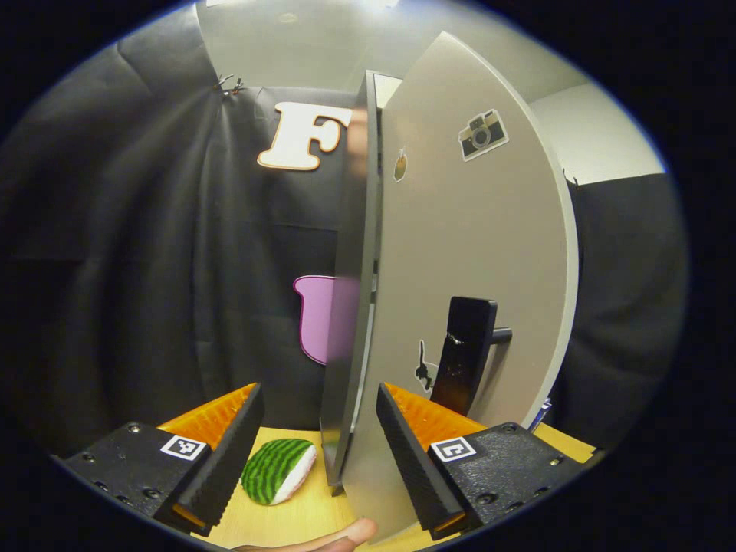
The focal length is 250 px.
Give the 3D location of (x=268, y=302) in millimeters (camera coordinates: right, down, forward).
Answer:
(-262, 81, 610)

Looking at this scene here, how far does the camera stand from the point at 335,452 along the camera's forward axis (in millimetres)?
324

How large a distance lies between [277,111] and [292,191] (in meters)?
0.338

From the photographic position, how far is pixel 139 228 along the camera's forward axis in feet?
0.987

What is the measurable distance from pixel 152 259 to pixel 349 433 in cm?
52.8

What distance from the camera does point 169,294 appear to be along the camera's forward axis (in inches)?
15.81

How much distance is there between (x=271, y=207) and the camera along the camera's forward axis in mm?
591

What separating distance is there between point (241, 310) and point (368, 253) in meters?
0.453

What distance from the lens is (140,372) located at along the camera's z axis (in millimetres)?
285

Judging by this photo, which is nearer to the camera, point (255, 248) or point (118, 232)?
point (118, 232)

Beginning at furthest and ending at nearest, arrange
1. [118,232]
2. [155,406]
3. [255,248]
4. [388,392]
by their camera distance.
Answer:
[255,248], [155,406], [118,232], [388,392]

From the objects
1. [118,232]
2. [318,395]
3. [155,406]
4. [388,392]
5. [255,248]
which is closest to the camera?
[388,392]

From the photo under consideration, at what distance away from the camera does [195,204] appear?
1.598 ft

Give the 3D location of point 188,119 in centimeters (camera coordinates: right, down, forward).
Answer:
(-41.8, -46.1, 36.6)

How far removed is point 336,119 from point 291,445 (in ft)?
3.414

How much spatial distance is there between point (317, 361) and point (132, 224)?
608 millimetres

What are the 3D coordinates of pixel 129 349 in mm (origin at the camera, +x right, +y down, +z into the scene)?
(-428, 157, 270)

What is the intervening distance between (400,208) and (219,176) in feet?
1.833

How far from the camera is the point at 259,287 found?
0.601 m

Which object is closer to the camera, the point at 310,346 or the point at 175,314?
the point at 175,314

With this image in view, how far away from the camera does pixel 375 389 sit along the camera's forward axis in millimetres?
287

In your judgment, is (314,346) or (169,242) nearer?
(169,242)

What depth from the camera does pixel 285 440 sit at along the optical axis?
468 mm
